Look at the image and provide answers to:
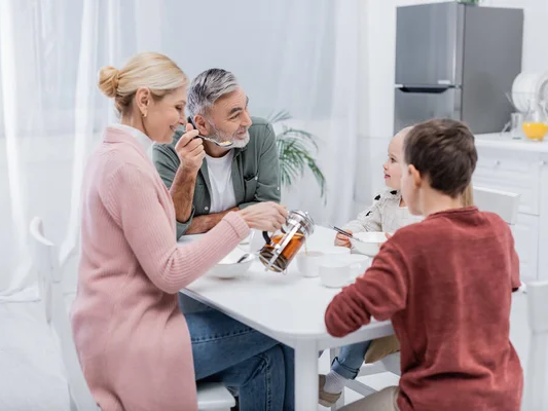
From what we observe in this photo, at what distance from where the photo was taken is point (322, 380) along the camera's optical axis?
2270 millimetres

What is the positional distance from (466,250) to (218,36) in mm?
3171

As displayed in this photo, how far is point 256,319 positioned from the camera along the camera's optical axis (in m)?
1.64

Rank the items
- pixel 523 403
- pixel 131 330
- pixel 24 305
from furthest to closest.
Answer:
pixel 24 305 → pixel 131 330 → pixel 523 403

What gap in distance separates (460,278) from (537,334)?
0.17 meters

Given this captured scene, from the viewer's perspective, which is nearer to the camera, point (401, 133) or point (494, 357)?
point (494, 357)

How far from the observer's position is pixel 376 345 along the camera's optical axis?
2.14 metres

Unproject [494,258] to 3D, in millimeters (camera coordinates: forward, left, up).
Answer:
(1582, -419, -101)

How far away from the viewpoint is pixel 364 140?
5082mm

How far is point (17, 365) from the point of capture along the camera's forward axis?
10.6 ft

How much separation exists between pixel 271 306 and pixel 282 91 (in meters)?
3.18

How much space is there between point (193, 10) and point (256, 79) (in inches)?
21.3

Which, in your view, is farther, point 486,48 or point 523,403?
point 486,48

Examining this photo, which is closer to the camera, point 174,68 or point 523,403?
point 523,403

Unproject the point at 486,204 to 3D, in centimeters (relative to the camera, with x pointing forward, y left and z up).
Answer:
(242, -62, 0)

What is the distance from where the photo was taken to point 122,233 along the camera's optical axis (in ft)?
5.81

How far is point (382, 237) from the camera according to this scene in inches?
85.8

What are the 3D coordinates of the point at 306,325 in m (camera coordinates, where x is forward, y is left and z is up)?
(1.59, -0.06, -0.23)

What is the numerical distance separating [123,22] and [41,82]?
0.51 m

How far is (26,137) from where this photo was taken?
3.99 metres

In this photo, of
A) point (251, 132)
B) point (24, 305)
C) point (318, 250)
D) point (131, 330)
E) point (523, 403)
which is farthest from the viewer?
point (24, 305)

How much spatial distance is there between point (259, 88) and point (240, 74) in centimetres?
15

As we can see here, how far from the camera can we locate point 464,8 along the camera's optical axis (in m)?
4.14
